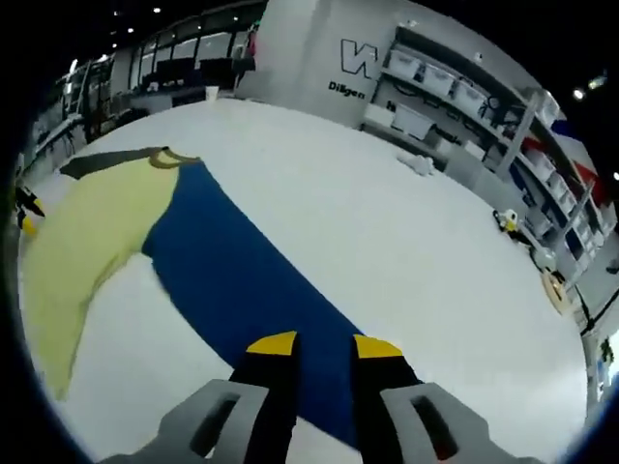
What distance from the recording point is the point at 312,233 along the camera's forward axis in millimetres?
259

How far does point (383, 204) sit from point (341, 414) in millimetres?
339

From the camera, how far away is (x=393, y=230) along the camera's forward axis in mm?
315

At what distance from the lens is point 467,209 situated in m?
0.551

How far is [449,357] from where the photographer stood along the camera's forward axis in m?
0.174

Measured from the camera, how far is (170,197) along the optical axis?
228 millimetres

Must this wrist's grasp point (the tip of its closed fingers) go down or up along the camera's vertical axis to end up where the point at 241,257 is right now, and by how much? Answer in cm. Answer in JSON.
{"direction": "up", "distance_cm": 4.0}

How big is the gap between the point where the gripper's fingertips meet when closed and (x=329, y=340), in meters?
0.047

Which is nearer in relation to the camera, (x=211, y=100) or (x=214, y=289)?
(x=214, y=289)

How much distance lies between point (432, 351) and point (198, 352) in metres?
0.228

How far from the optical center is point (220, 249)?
0.198 metres

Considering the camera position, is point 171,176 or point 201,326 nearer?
point 201,326

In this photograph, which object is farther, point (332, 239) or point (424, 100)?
point (424, 100)

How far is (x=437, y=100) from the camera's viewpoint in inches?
63.18

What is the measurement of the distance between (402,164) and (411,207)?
0.308 metres

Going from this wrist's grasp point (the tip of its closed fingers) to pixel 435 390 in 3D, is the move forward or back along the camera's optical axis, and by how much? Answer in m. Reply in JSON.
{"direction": "back", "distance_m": 0.079}

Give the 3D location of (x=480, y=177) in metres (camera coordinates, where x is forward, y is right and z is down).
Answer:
(0.780, 0.818, -0.334)

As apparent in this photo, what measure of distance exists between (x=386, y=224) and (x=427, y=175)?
0.470 metres

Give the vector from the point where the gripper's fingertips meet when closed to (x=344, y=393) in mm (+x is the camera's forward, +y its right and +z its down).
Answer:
(2, 8, 65)

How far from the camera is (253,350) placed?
0.270ft

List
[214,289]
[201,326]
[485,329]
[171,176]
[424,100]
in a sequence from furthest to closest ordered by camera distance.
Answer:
[424,100] → [171,176] → [485,329] → [214,289] → [201,326]

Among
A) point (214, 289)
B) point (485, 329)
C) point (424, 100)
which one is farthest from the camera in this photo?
point (424, 100)

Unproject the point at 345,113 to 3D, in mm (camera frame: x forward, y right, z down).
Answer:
(2142, 303, -1577)

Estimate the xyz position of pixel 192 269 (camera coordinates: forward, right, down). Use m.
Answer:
(0.173, -0.126, 0.026)

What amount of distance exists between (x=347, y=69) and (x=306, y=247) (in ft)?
8.493

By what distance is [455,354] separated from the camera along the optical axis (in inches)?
6.97

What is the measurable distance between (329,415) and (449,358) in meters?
0.151
